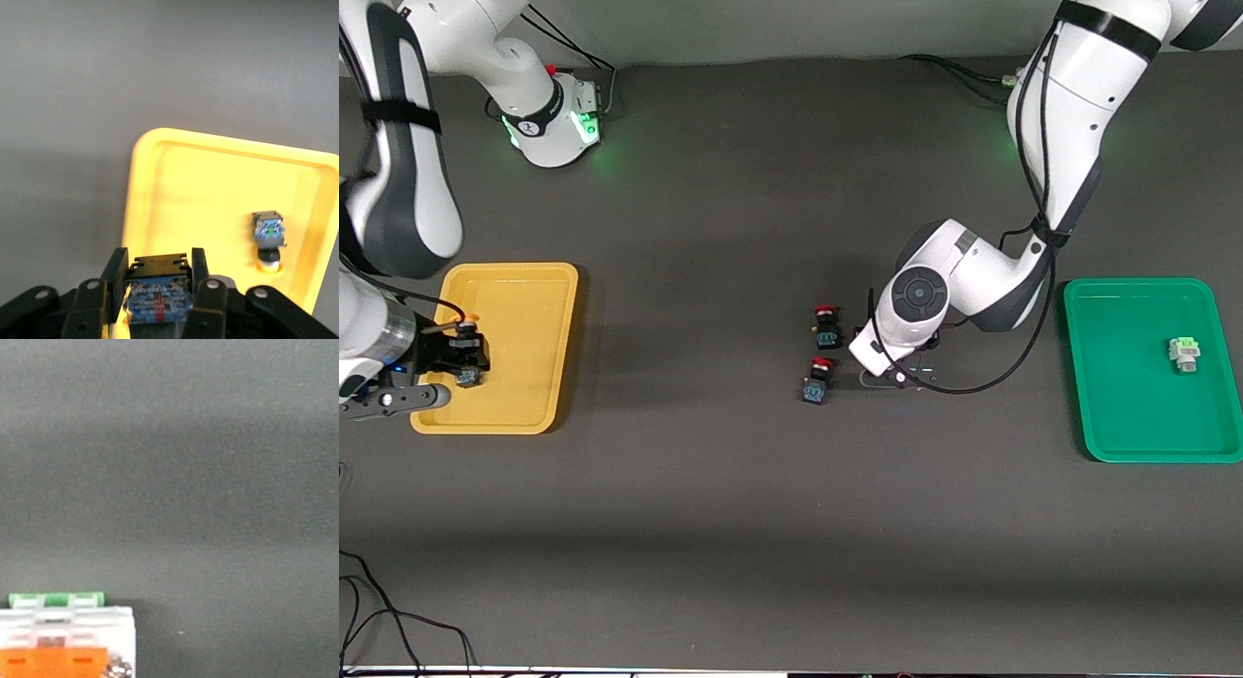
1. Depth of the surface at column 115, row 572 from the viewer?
~136 mm
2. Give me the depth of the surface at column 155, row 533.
~134 mm
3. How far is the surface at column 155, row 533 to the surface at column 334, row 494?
~43 mm
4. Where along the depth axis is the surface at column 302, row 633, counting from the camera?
~147 mm
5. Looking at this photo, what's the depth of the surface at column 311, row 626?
~147 mm
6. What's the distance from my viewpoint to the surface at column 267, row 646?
~147 mm
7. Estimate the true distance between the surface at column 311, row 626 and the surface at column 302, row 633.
~3 mm
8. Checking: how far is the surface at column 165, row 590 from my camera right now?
~139 mm
